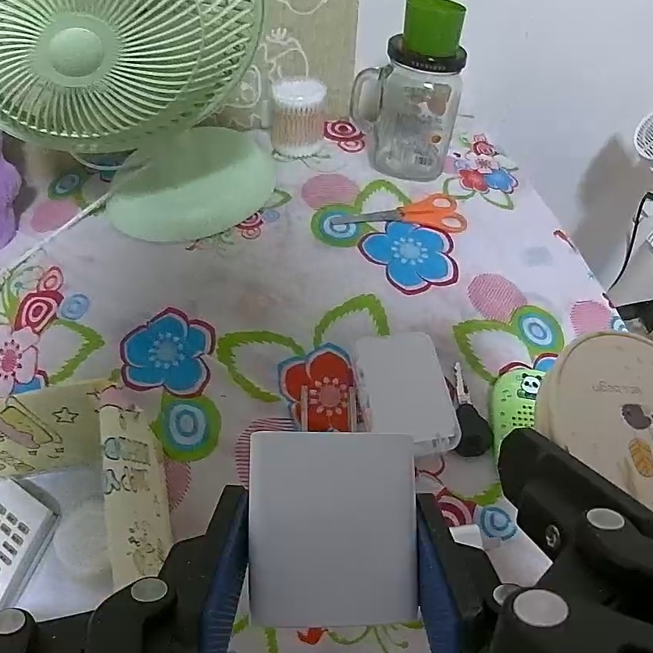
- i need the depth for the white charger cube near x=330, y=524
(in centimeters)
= 10.2
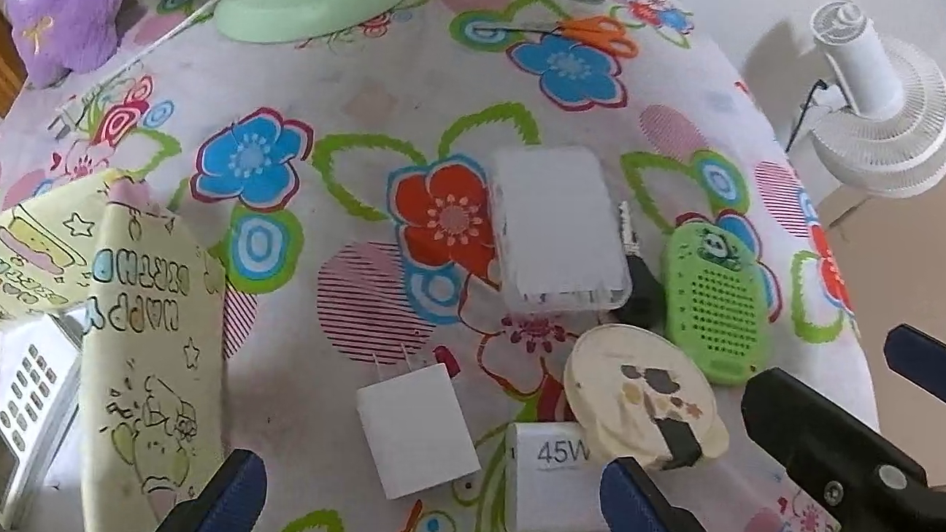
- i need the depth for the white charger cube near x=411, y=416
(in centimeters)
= 17.2
